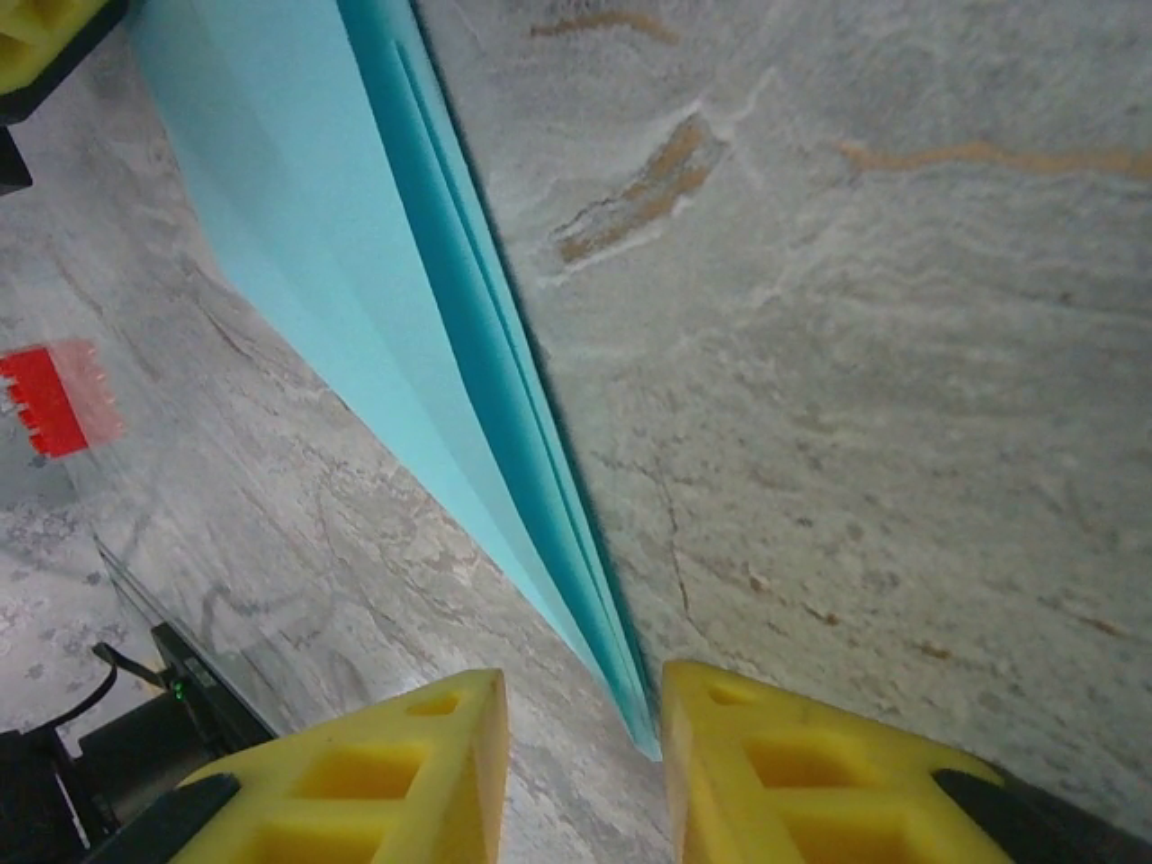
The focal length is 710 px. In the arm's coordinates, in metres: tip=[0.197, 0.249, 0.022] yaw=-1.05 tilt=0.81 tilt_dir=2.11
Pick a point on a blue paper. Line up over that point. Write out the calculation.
Blue paper: pixel (314, 135)
Going straight down, the gripper lands at: (624, 670)
Gap right in the image ≈ -0.064 m
Gap up in the image ≈ 0.068 m
Image right, in the arm's axes = (cos(yaw), sin(yaw)) = (cos(-1.05), sin(-1.05)) = (0.498, -0.867)
Image up, in the arm's axes = (-sin(yaw), cos(yaw)) = (0.867, 0.498)
Move = gap right · image right + gap up · image up = -0.064 · (0.498, -0.867) + 0.068 · (0.867, 0.498) = (0.027, 0.089) m
Target = tip + move = (0.197, 0.249) + (0.027, 0.089) = (0.224, 0.338) m
Distance to move = √(0.027² + 0.089²) = 0.093 m
Lined up before the move (within 0.02 m)? 0.093 ≥ 0.02, so no
